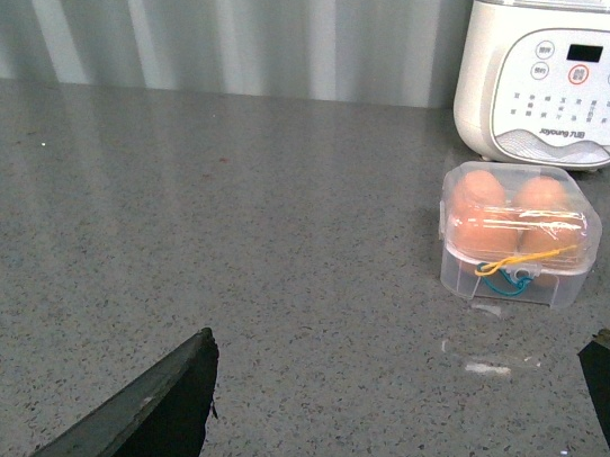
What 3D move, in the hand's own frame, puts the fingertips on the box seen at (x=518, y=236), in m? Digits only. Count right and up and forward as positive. 0.094, -0.067, 0.178
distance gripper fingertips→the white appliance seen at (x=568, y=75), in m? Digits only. 0.437
